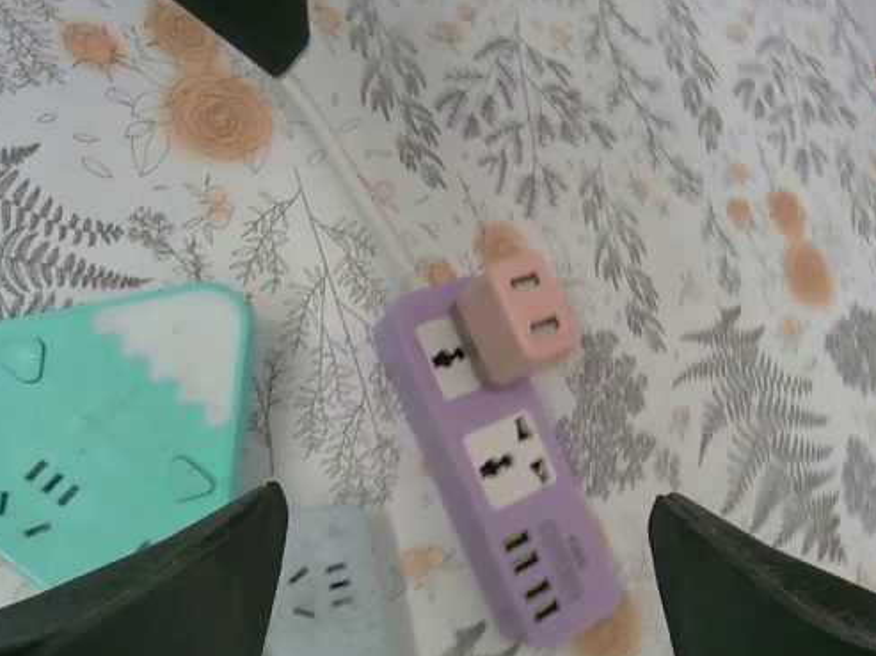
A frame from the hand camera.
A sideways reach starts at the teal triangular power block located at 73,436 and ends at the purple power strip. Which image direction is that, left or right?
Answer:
right
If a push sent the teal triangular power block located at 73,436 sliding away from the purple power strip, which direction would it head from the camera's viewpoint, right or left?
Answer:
left
